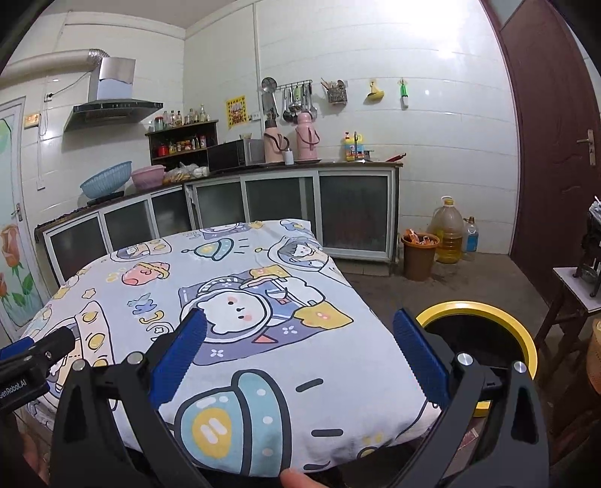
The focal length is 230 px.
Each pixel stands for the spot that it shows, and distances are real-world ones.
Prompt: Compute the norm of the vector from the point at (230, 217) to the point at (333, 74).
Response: 154 centimetres

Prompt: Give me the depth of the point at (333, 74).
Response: 158 centimetres

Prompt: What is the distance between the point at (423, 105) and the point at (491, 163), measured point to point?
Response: 75 centimetres

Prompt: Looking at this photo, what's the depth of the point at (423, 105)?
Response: 142 centimetres

